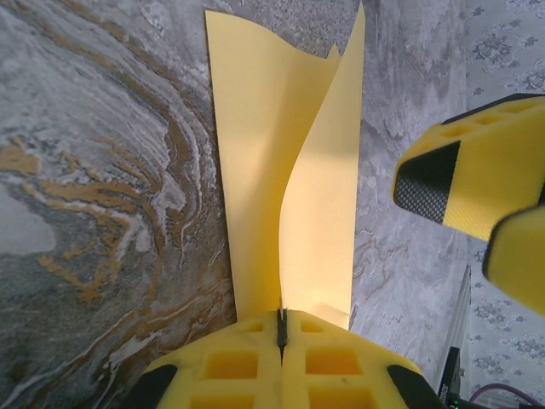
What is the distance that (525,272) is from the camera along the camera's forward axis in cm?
6.4

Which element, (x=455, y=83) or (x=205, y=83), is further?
(x=455, y=83)

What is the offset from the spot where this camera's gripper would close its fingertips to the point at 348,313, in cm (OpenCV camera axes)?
(3.0, 1.2, 5.2)

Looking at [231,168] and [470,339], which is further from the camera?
[470,339]

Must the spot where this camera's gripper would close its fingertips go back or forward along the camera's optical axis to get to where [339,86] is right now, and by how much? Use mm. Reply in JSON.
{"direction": "forward", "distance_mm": 44}

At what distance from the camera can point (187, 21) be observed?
0.077m

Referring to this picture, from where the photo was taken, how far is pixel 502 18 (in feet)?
1.569

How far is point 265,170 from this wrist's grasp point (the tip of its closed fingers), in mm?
46

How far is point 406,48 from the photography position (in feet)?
0.748

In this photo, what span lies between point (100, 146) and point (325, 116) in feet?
0.277

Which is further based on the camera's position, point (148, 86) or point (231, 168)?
point (231, 168)

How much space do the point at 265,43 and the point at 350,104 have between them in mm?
58

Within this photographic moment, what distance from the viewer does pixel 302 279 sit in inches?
4.32

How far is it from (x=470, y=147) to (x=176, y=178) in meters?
0.092

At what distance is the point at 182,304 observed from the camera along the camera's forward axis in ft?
0.256

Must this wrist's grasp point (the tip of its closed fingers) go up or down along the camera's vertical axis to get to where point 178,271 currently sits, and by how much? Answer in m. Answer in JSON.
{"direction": "up", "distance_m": 0.020}

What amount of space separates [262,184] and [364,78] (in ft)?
0.330

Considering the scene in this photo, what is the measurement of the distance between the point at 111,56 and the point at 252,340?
0.064 meters

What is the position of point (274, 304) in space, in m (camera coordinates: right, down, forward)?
(-0.001, 0.030, 0.102)

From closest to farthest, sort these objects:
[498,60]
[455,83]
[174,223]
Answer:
[174,223] → [455,83] → [498,60]

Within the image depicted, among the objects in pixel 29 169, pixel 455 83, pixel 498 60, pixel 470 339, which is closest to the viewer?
pixel 29 169

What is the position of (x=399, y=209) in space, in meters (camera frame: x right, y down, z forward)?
(0.082, 0.003, 0.223)

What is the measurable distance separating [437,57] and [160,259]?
33.6cm

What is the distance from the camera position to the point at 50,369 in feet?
0.183

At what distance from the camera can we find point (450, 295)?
0.422 m

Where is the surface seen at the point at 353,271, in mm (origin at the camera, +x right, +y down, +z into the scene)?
(37, 32, 162)

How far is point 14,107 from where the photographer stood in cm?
5.1
